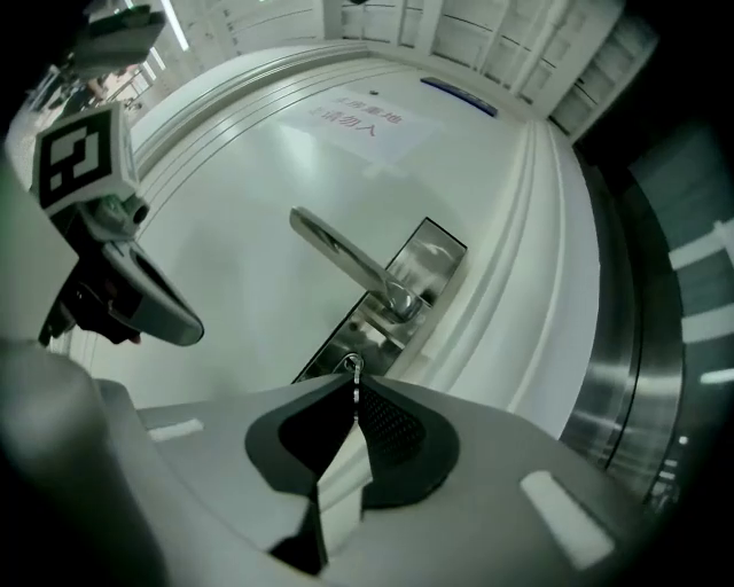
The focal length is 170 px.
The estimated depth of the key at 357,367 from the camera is 0.16 m.
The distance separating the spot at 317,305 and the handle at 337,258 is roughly 0.07 m.
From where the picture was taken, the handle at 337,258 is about 0.13 m away.
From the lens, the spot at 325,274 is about 0.19 m away.
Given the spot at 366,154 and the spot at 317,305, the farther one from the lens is the spot at 366,154.
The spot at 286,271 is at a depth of 0.19 m.
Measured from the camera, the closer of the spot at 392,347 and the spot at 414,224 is the spot at 392,347.
